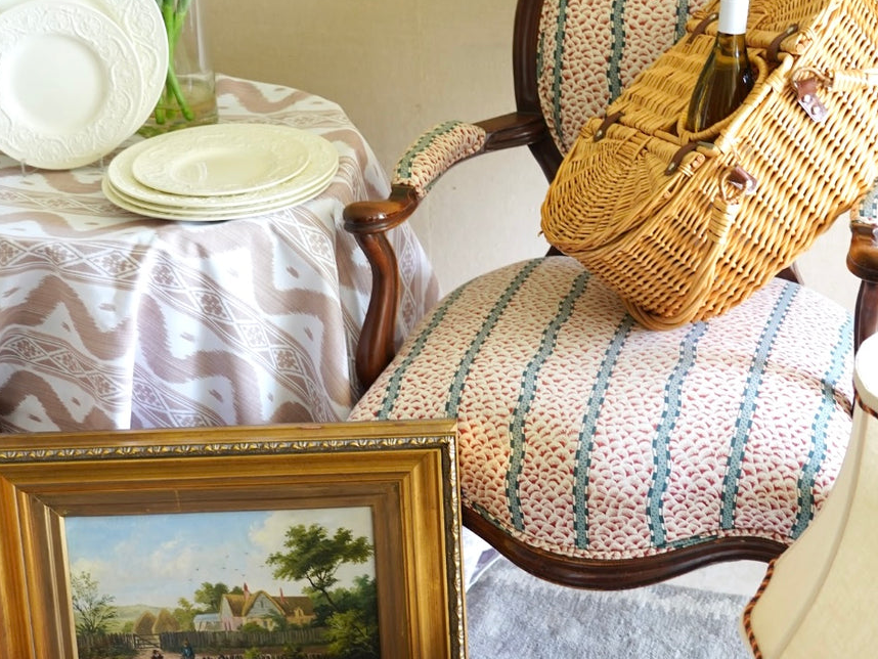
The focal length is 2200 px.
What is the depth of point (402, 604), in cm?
237.7
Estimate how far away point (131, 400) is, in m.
2.454
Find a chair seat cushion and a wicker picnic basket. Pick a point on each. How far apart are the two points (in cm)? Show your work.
Chair seat cushion: at (627, 409), depth: about 229.1 cm
Wicker picnic basket: at (749, 158), depth: about 226.7 cm
Gap across the image: about 28.9 cm
Depth gap = 229.1 - 226.7 = 2.4 cm
Distance = sqrt(gap across the image^2 + depth gap^2) = sqrt(28.9^2 + 2.4^2) = 29.0 cm
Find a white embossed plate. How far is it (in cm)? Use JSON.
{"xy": [220, 204], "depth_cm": 244.4}
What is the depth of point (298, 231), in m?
2.478
